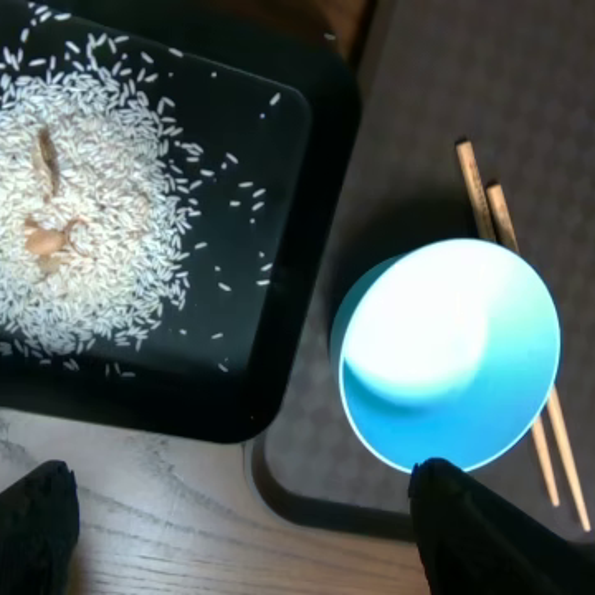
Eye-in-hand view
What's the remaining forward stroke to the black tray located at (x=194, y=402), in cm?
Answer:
The forward distance from the fingertips along the approach axis to the black tray located at (x=194, y=402) is 16.1 cm.
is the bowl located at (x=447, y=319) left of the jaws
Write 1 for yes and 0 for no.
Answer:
0
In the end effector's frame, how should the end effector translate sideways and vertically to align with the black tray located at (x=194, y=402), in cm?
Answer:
The in-plane displacement from the gripper axis to the black tray located at (x=194, y=402) amounts to 2.4 cm to the left and 10.3 cm down.
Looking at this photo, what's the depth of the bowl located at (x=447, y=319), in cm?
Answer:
The bowl located at (x=447, y=319) sits 30.5 cm from the camera.
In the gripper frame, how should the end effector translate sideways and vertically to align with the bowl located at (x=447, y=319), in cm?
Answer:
The in-plane displacement from the gripper axis to the bowl located at (x=447, y=319) amounts to 11.8 cm to the right and 7.3 cm down.
